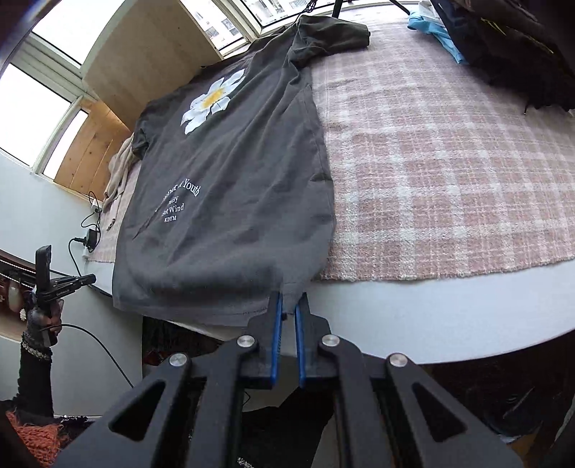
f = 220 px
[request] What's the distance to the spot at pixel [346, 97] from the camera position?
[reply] 23.1 cm.
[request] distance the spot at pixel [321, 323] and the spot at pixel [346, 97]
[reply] 26.4 cm.
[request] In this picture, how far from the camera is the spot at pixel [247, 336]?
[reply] 8.0 cm.
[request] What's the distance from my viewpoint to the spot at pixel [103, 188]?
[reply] 60.7 cm.
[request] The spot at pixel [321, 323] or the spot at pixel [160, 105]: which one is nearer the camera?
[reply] The spot at pixel [321, 323].
